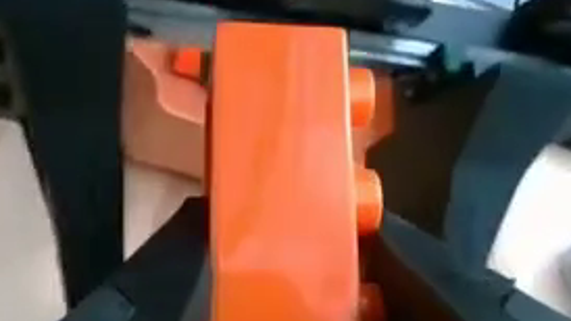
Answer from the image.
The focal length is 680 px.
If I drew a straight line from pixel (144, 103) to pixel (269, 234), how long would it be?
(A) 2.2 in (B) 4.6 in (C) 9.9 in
(C)
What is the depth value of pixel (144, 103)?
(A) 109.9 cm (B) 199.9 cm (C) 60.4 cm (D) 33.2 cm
(D)
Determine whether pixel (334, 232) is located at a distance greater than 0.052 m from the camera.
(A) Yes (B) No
(A)
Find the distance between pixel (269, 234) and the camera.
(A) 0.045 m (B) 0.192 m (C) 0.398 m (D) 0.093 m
(D)
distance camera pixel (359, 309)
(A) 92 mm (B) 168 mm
(A)
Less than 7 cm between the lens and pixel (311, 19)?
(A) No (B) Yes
(A)
